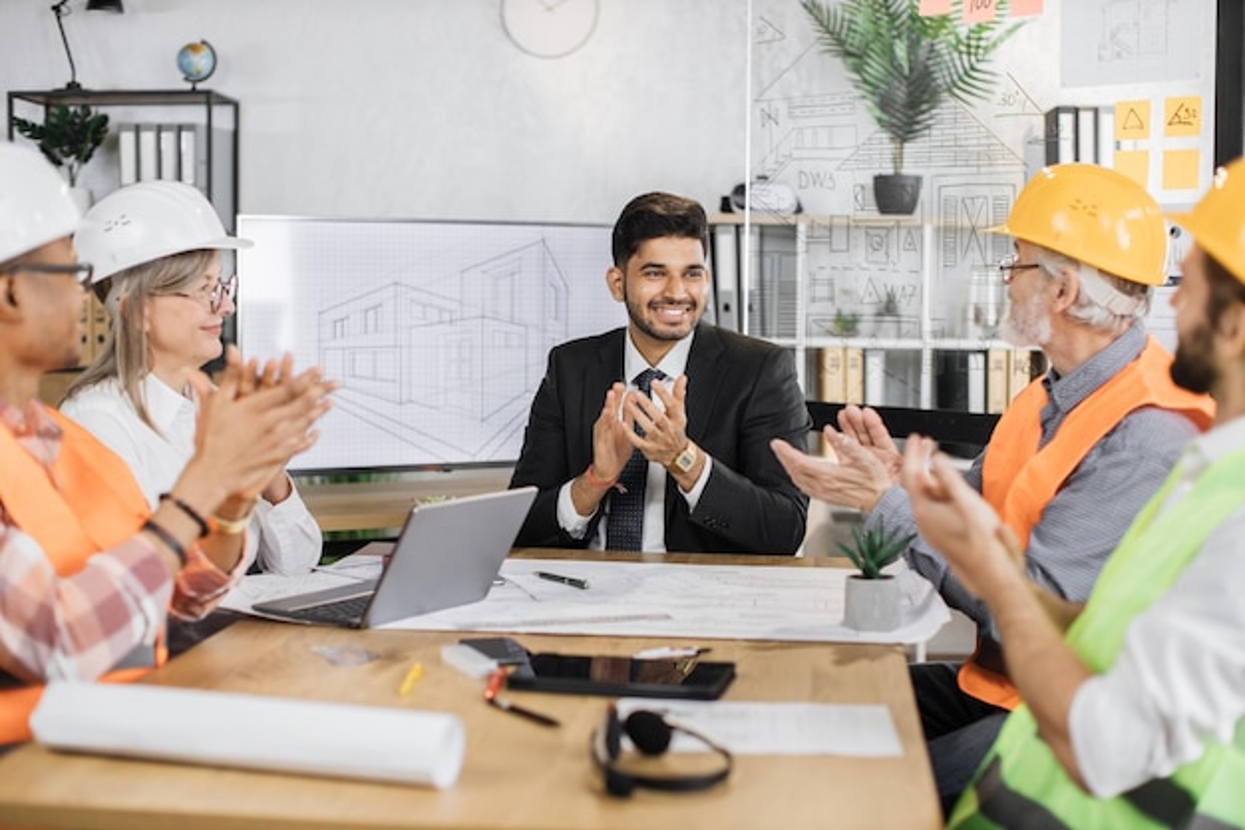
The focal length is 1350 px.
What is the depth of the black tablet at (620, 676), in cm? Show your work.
Opposite edges: (512, 671), (732, 681)
Real size ≈ 26.4 cm
Apparent size = √((732 - 512)² + (681 - 671)²) = 220 px
Depth = focal length · real size / apparent size = 1350 · 26.4 / 220 = 162.0 cm
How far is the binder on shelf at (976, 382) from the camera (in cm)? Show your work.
Opposite edges: (976, 351), (977, 413)
Real size ≈ 16.8 cm
Apparent size = √((977 - 976)² + (413 - 351)²) = 62 px
Depth = focal length · real size / apparent size = 1350 · 16.8 / 62 = 365.8 cm
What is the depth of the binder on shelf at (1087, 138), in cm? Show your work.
Opposite edges: (1086, 107), (1087, 163)
Real size ≈ 14.1 cm
Apparent size = √((1087 - 1086)² + (163 - 107)²) = 56 px
Depth = focal length · real size / apparent size = 1350 · 14.1 / 56 = 339.9 cm
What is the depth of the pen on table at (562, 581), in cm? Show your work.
Opposite edges: (536, 575), (589, 586)
Real size ≈ 8.9 cm
Apparent size = √((589 - 536)² + (586 - 575)²) = 54 px
Depth = focal length · real size / apparent size = 1350 · 8.9 / 54 = 222.5 cm
